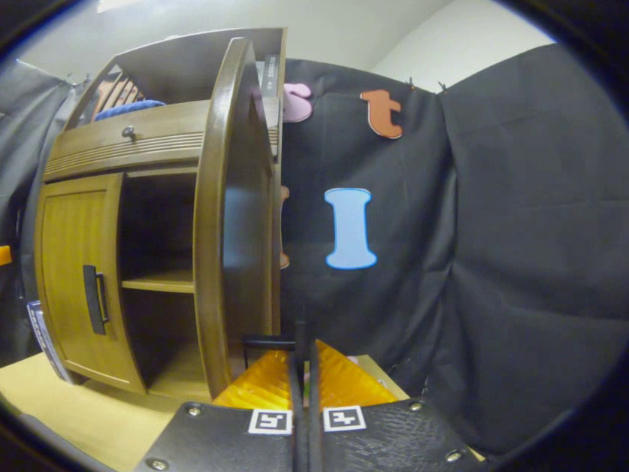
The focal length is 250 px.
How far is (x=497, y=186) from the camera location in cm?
69.1

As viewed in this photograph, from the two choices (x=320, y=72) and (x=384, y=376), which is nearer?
(x=384, y=376)

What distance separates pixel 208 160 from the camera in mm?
85

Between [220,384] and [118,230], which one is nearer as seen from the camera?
[220,384]

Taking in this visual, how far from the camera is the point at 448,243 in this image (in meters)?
0.864

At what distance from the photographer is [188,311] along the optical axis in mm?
593

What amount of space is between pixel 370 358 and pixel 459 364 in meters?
0.430

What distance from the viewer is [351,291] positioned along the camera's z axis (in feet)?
2.603

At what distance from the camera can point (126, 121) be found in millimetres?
313

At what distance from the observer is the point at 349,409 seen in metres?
0.061

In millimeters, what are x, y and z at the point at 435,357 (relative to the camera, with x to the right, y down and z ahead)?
(557, 607, 856)

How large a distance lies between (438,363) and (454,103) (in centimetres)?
138.6

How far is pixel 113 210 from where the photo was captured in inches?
12.27

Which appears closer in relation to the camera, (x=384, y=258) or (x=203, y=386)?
(x=203, y=386)

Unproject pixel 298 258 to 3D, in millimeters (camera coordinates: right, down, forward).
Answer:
(-50, 81, 769)

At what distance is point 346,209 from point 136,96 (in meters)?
0.966

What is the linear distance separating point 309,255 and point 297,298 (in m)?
0.166
